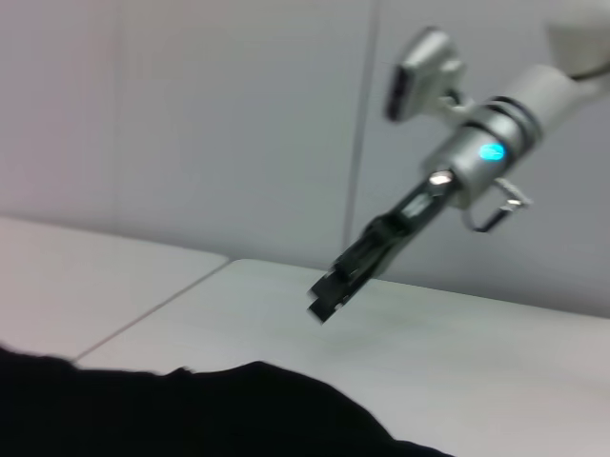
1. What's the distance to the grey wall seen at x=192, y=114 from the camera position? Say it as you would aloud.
eight hundred sixty-one millimetres
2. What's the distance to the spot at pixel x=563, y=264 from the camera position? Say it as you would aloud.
seven hundred seventy-four millimetres
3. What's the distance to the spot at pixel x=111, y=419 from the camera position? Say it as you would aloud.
four hundred twenty-seven millimetres
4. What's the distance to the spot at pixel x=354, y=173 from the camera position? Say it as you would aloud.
eight hundred twenty-four millimetres
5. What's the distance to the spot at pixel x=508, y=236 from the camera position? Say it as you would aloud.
seven hundred eighty-five millimetres
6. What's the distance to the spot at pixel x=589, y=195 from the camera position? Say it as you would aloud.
seven hundred forty-eight millimetres
